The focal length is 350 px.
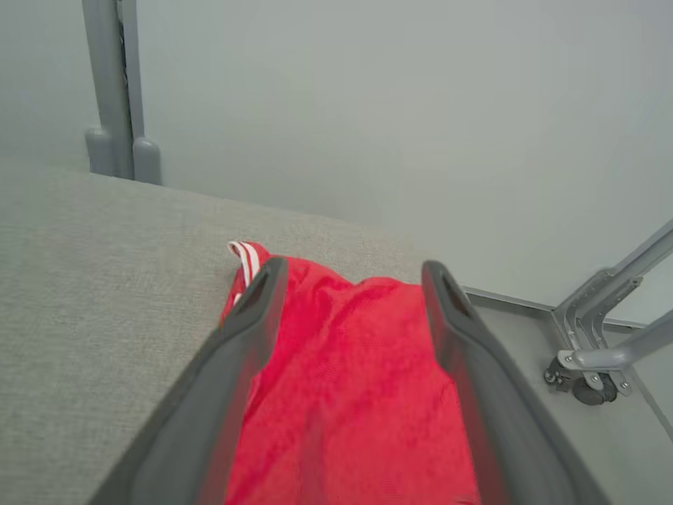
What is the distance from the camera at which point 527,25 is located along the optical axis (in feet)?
1.467

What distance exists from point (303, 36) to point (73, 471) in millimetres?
497

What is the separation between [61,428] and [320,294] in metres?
0.153

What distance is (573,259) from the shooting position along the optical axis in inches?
31.88

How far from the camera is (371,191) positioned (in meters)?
0.635

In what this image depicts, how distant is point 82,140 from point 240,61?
0.287 m

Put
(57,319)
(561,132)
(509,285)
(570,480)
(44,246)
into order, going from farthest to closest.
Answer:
(509,285) > (561,132) > (44,246) > (57,319) > (570,480)

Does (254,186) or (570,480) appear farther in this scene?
(254,186)

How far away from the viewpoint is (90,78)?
483 millimetres

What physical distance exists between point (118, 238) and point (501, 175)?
2.017 ft

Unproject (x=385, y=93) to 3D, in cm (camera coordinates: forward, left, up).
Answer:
(50.9, -7.4, 24.2)

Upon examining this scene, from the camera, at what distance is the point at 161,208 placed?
0.298 metres

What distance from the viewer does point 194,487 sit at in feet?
0.175

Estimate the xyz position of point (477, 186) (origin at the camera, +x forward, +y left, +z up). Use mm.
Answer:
(638, -270, 128)

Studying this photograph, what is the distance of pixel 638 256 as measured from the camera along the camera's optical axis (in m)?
0.807

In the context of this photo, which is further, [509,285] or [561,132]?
[509,285]

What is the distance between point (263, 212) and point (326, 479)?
0.782ft

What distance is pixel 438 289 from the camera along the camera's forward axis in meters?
0.091

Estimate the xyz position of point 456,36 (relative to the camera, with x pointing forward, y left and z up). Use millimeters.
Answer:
(457, -166, 301)

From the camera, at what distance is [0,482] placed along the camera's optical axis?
14.8 centimetres

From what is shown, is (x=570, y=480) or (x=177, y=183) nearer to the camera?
(x=570, y=480)

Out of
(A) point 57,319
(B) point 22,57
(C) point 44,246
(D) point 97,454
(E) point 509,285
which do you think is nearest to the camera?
(D) point 97,454

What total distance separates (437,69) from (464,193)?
244 mm
